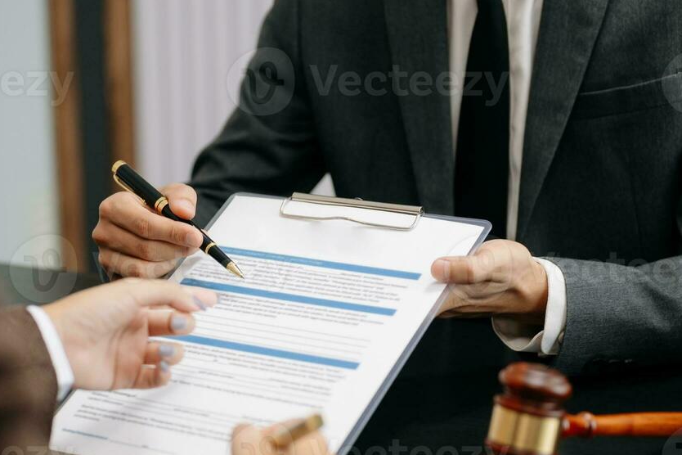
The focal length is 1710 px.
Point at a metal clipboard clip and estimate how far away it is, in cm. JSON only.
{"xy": [351, 212], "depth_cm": 134.0}
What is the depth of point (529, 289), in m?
1.350
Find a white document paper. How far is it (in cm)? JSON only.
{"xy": [275, 340], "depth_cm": 124.7}
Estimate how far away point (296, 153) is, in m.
1.786
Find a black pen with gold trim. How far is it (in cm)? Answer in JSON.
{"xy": [165, 210], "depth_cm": 139.9}
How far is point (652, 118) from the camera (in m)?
1.562
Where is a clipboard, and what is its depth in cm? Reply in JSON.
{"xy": [330, 214], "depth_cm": 134.5}
